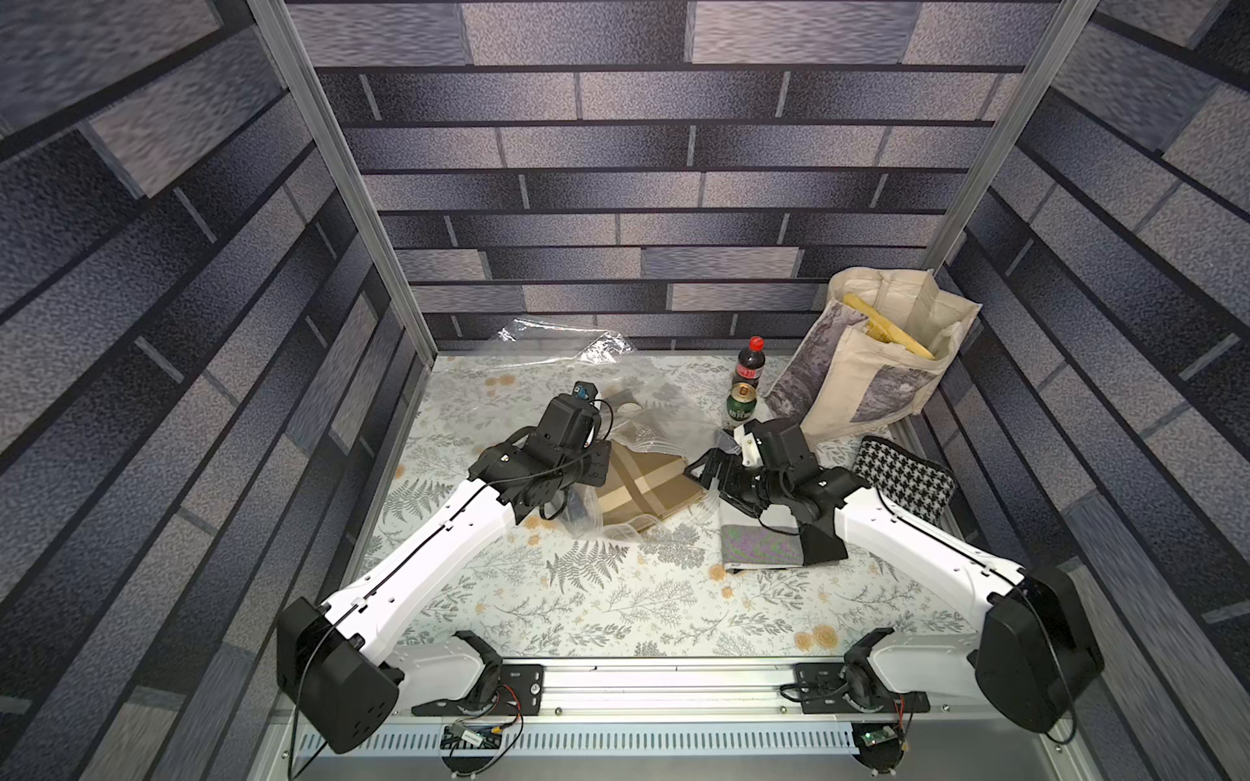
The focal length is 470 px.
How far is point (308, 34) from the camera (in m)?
0.73
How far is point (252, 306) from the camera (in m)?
0.69
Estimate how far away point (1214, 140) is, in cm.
54.3
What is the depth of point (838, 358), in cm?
90.7
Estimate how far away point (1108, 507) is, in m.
0.67
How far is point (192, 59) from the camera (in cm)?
59.1
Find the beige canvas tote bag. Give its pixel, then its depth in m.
(886, 336), 0.921 m
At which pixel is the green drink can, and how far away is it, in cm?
(742, 399), 100.5 cm
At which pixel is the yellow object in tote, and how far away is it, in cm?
(875, 325), 93.3 cm
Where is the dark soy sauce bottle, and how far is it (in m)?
(750, 366), 1.081 m
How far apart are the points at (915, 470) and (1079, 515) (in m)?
0.27
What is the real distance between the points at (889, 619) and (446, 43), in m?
1.21
